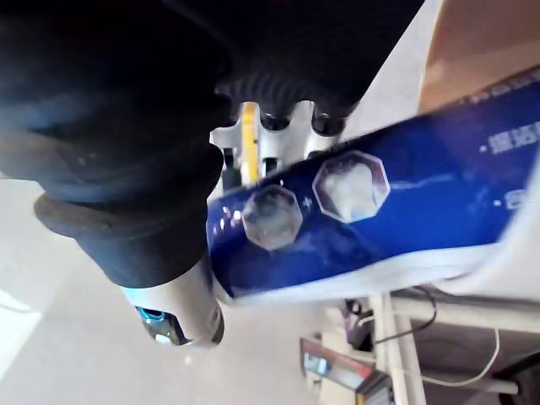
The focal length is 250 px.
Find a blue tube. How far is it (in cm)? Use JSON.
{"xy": [380, 203], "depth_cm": 8.8}
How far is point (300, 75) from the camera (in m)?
0.066
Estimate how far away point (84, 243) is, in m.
0.064
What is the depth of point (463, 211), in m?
0.079
